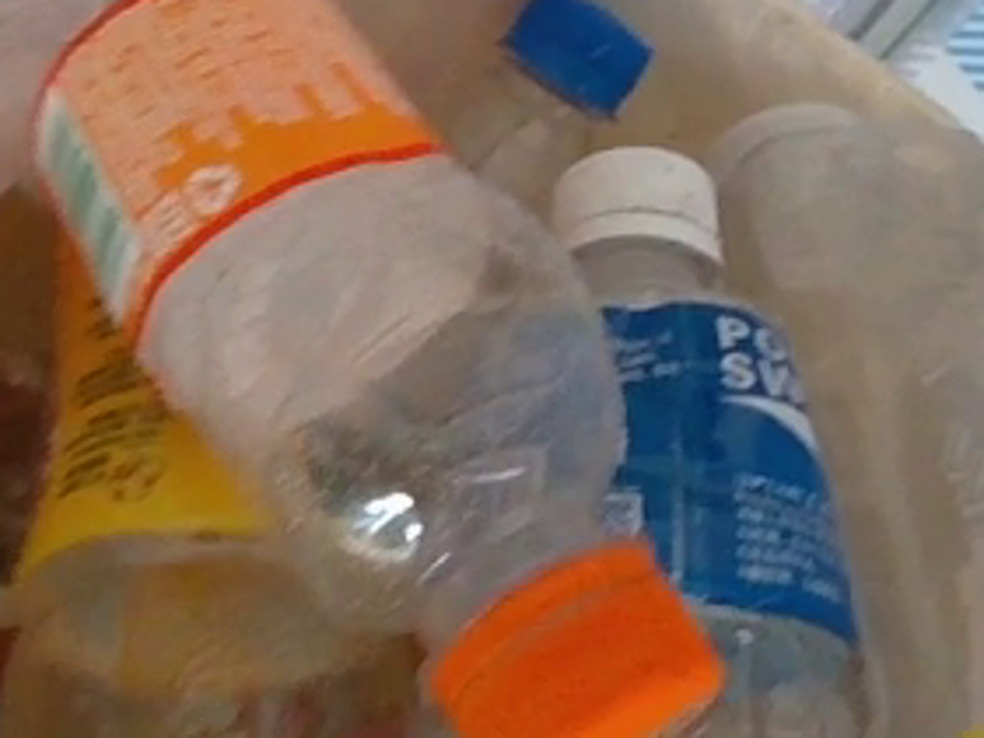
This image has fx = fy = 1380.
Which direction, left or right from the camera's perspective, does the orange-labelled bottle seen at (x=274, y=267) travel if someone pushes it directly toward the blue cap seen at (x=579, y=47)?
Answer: right
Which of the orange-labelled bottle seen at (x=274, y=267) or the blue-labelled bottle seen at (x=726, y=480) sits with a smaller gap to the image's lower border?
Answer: the blue-labelled bottle
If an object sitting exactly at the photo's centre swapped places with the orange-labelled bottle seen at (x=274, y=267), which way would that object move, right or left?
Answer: left
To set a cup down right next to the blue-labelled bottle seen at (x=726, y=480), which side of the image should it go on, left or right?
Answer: right
